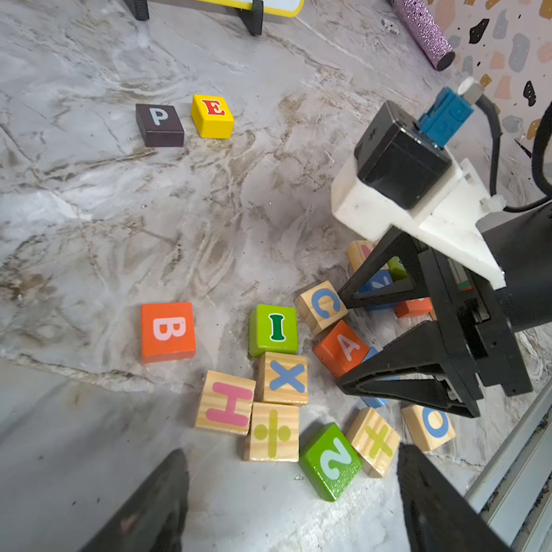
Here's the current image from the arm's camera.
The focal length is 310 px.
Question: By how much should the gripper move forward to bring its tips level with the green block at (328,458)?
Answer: 6cm.

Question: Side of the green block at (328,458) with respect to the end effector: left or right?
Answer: Right.

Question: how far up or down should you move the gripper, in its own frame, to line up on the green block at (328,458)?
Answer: 8cm down.

